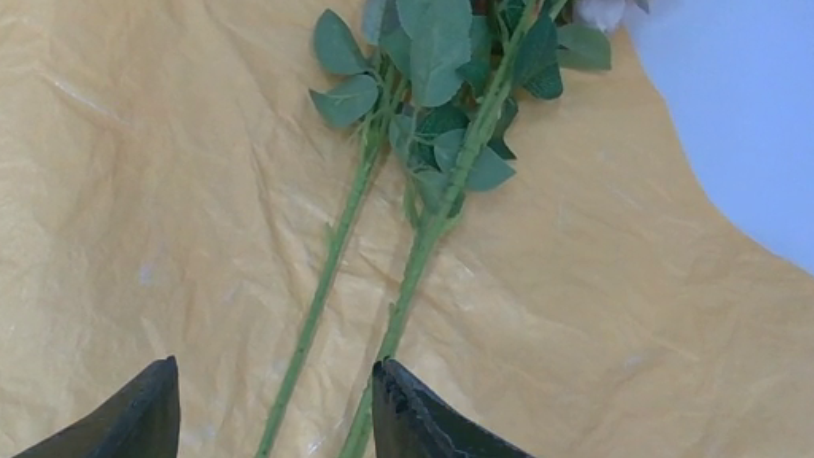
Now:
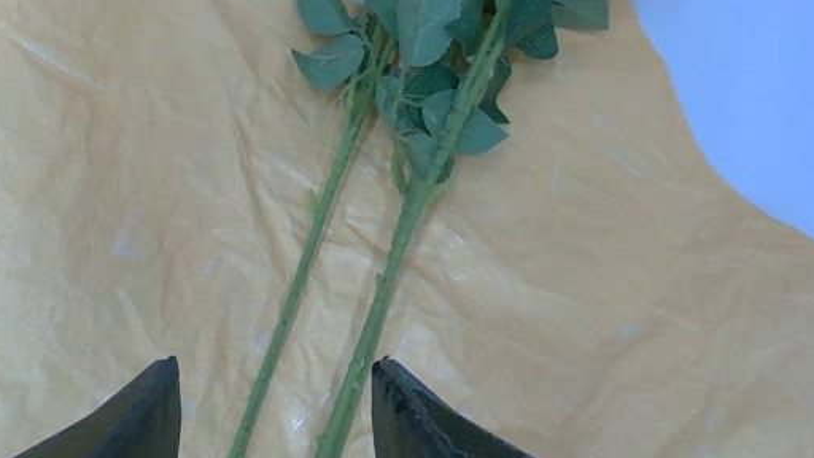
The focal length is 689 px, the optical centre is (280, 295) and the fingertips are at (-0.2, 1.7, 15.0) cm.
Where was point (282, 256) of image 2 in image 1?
[298, 286]
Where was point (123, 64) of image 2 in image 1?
[148, 101]
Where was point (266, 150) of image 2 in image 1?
[283, 184]
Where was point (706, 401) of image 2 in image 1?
[706, 430]
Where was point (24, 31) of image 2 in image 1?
[56, 70]
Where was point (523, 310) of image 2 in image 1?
[530, 340]
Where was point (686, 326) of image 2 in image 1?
[687, 356]
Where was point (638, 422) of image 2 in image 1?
[641, 449]
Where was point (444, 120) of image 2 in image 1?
[455, 157]
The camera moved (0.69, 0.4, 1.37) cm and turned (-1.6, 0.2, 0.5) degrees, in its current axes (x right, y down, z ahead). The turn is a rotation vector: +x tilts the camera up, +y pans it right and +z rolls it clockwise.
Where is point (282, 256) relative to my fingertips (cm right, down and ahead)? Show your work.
Match in image 1: (298, 286)
Lens distortion: small, but there's too little parallax to triangulate reliably
Depth ~ 31.8 cm
Right of the camera = (x - centre x) * depth / focal length = (282 - 280) * 31.8 / 689 = 0.1 cm
Down from the camera = (y - centre y) * depth / focal length = (256 - 295) * 31.8 / 689 = -1.8 cm
Offset = (right, down, depth) - fingertips = (0.1, -1.8, 31.8) - (-0.2, 1.7, 15.0) = (0.3, -3.5, 16.8) cm
Would the fingertips close on that exact spot? no
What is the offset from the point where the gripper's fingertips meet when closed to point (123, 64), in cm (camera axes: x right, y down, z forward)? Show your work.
Match in image 1: (148, 101)
Lens distortion: small
Corrected for the turn = (148, 101) rotated by (1.6, -0.2, -0.5) degrees = (143, 81)
Parallax in x = 143 - 123 = 20 px
Pixels from centre = 143 - 280 = -137 px
Depth = (focal length * move right - pixels from centre * move ahead) / parallax = (689 * 0.69 - (-137) * 1.37) / 20 = (475.41 - (-187.69)) / 20 = 663.1 / 20 = 33.2 cm
Right of the camera = (x - centre x) * depth / focal length = (123 - 280) * 33.2 / 689 = -7.6 cm
Down from the camera = (y - centre y) * depth / focal length = (64 - 295) * 33.2 / 689 = -11.1 cm
Offset = (right, down, depth) - fingertips = (-7.6, -11.1, 33.2) - (-0.2, 1.7, 15.0) = (-7.4, -12.8, 18.2) cm
Would the fingertips close on that exact spot? no
